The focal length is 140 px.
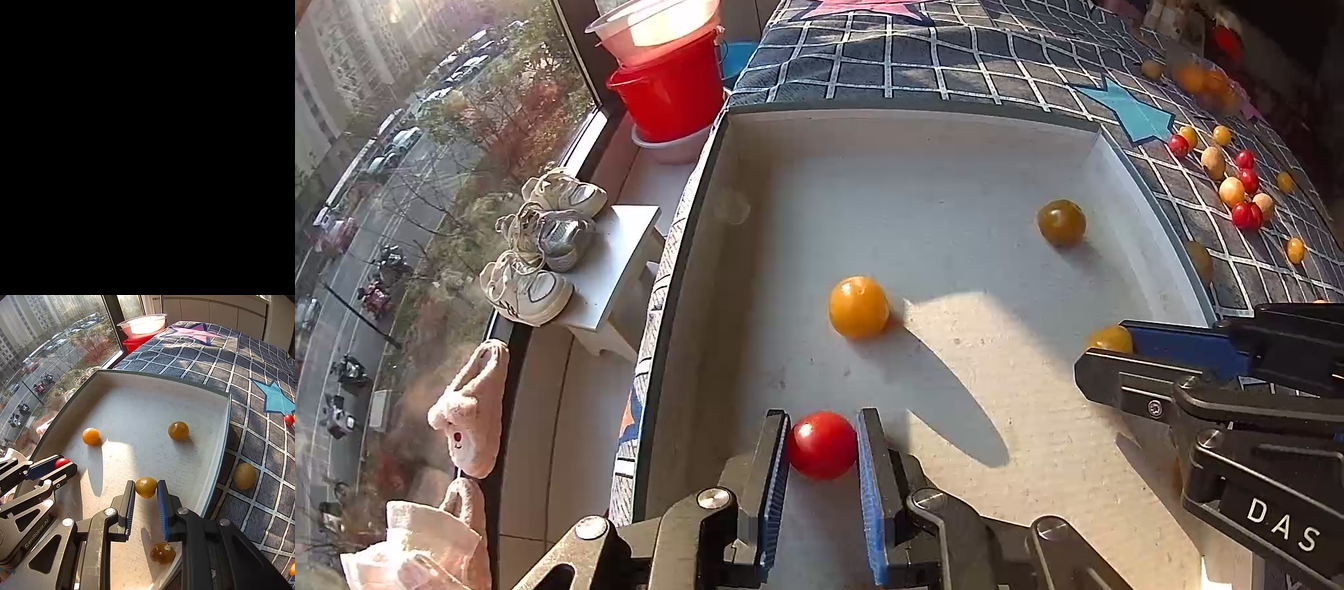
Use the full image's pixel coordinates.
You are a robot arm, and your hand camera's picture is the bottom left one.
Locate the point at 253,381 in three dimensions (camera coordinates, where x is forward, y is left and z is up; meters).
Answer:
(0.190, -0.202, 0.118)

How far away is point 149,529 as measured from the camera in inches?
4.51

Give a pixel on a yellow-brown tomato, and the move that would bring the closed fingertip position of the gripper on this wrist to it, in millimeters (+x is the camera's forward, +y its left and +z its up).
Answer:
[146, 487], offset (-18, 0, 7)

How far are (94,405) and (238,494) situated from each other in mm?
232

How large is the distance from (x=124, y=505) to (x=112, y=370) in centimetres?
19.8

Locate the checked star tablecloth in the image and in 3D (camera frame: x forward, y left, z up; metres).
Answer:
(250, 370), at (0.208, -0.220, 0.158)

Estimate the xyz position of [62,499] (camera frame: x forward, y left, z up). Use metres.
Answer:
(0.140, 0.106, -0.069)

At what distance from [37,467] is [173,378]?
0.198 metres

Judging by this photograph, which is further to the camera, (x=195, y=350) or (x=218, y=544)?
(x=195, y=350)

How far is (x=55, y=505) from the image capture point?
0.298ft

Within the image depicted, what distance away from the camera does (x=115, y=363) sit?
103.3 centimetres

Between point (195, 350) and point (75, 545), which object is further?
point (195, 350)

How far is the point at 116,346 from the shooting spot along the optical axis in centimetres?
106.9

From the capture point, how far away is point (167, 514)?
0.239 feet

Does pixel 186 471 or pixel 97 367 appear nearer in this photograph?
pixel 186 471

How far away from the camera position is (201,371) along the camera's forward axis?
0.216m

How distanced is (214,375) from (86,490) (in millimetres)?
263

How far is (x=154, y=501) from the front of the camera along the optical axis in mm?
127

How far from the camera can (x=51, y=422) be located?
16.1cm
